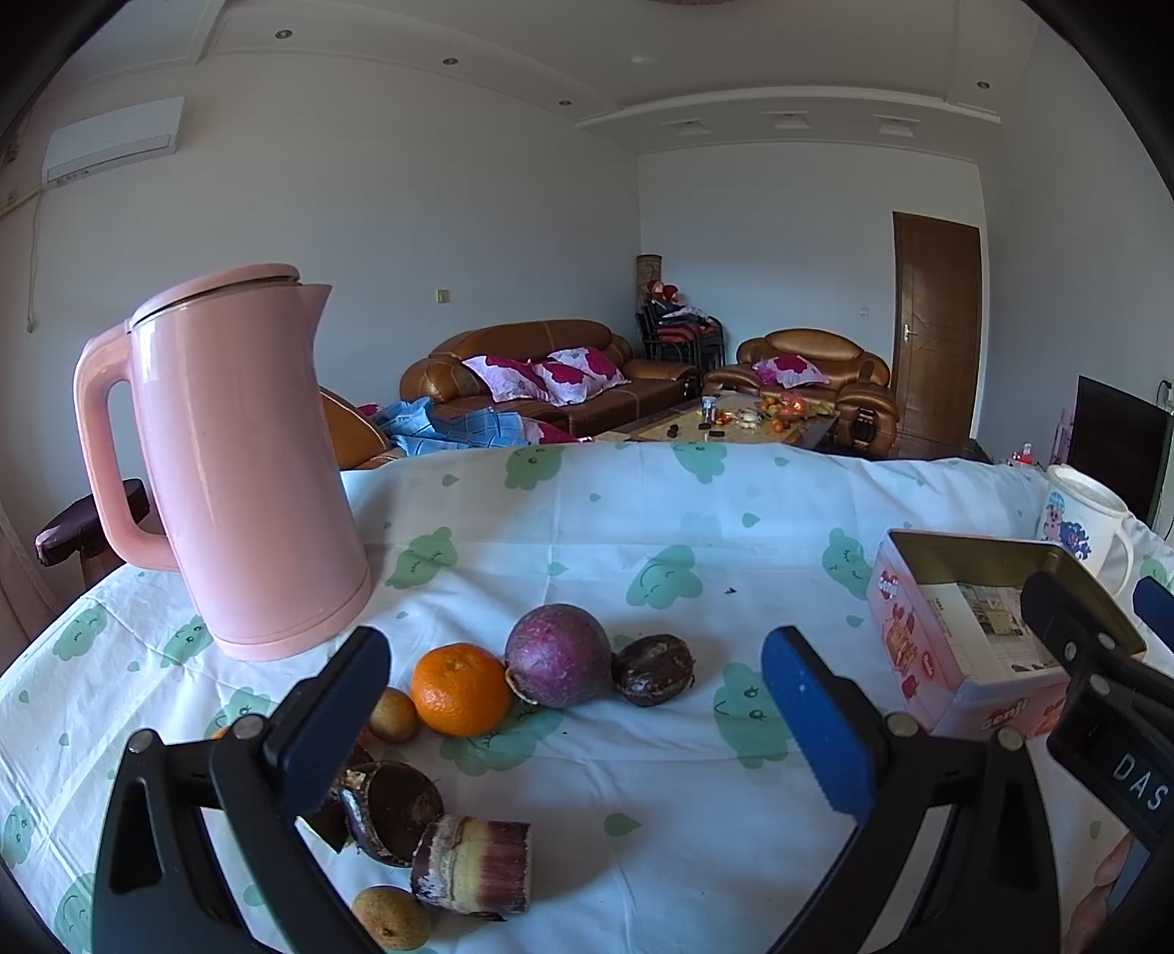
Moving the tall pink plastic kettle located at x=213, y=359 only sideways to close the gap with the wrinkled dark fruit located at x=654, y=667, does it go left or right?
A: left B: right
B
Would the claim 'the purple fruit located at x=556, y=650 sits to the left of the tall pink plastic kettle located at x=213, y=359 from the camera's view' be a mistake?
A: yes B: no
A
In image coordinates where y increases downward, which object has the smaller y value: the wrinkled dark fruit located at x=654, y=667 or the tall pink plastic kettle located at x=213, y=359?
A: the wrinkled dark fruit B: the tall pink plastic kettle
B
